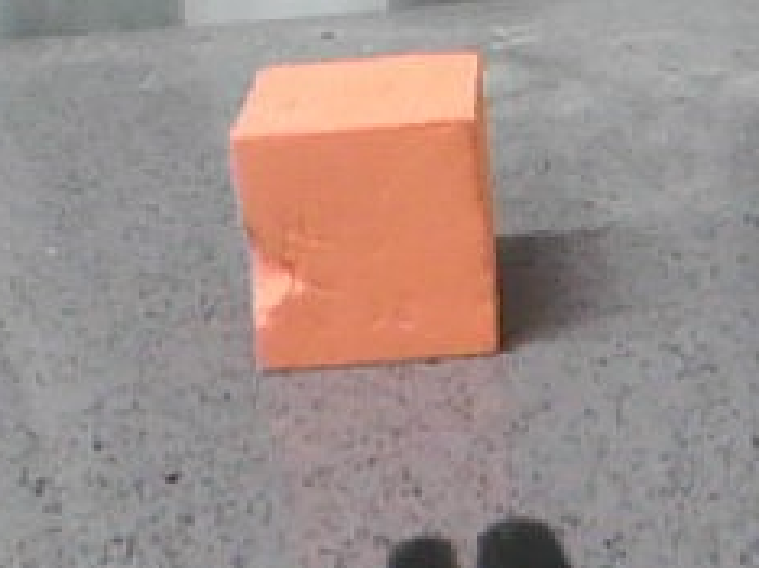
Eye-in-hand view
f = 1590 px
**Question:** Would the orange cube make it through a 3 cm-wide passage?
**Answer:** No

